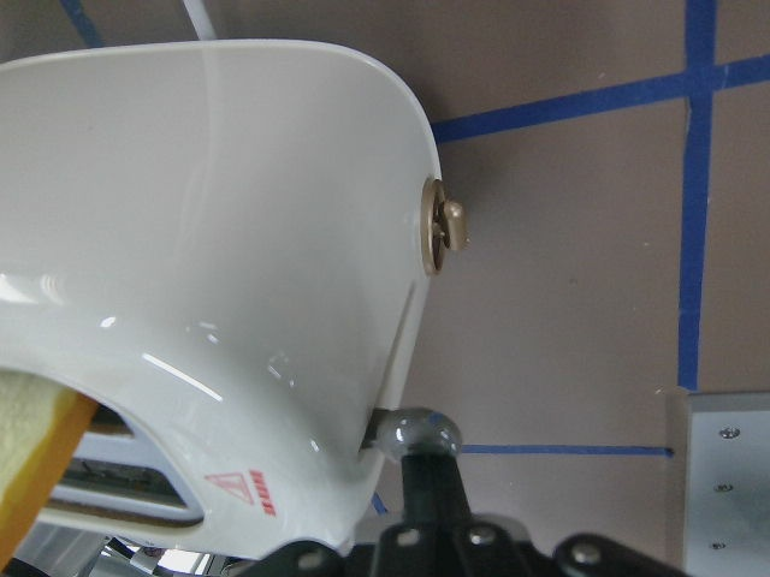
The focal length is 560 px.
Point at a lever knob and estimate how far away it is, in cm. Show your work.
Location: (416, 434)
Edges: (375, 435), (458, 430)
Size in pixels = sqrt((458 - 375)**2 + (435 - 430)**2) = 83 px
True size ~ 2.3 cm
Depth = focal length * true size / size in pixels = 560 * 2.3 / 83 = 15.5 cm
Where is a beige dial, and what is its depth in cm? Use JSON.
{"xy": [438, 228], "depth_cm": 21.6}
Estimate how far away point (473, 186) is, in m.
0.26
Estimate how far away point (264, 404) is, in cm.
12.8
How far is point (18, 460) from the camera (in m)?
0.14
